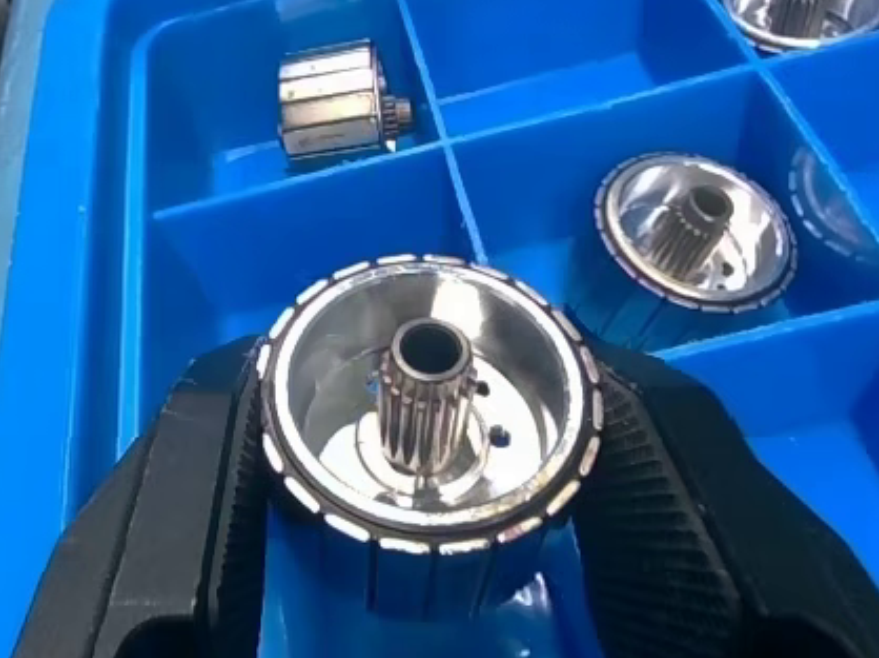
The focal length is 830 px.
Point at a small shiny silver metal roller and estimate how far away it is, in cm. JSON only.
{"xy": [423, 406], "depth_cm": 7.9}
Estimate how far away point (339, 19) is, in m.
0.172
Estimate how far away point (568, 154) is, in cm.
14.7
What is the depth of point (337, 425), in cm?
8.8
